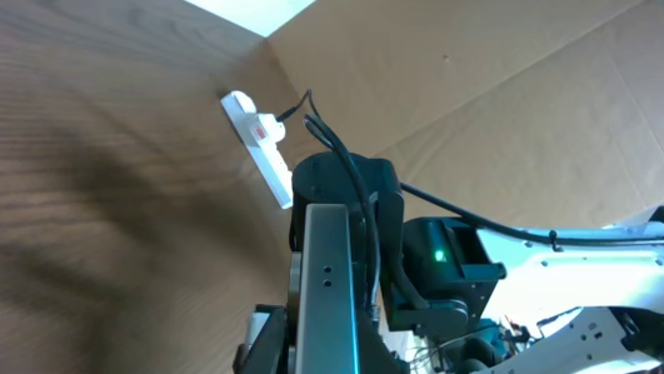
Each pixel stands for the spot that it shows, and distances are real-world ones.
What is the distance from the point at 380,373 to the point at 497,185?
3.233 feet

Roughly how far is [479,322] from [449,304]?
0.038 m

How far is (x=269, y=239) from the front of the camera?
1.927 feet

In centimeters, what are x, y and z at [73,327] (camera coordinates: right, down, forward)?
(-18.2, 9.9, 28.3)

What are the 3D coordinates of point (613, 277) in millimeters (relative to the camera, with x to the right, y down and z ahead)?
(205, 66, 294)

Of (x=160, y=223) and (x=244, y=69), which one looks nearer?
(x=160, y=223)

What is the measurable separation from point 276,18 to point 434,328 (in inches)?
37.32

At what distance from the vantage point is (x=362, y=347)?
7.4 centimetres

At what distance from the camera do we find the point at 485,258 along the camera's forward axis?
0.294m

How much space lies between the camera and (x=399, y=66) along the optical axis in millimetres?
1006

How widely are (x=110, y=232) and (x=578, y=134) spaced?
94.9 centimetres

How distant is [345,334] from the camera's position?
7.3 cm

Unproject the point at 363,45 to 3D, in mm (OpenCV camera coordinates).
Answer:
(78, -356, 1025)

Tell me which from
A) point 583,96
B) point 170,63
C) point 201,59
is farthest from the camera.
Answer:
point 583,96

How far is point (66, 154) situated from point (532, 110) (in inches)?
36.10

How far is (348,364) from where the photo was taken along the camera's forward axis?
0.067 meters

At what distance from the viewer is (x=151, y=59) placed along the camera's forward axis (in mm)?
553

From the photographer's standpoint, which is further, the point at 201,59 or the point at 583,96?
the point at 583,96

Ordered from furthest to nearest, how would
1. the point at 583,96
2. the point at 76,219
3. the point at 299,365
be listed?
1. the point at 583,96
2. the point at 76,219
3. the point at 299,365

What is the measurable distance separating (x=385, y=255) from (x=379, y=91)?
81.7 centimetres

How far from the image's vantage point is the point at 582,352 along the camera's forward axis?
0.399 m

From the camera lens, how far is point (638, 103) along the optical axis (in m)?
0.875

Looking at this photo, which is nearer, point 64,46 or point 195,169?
point 64,46
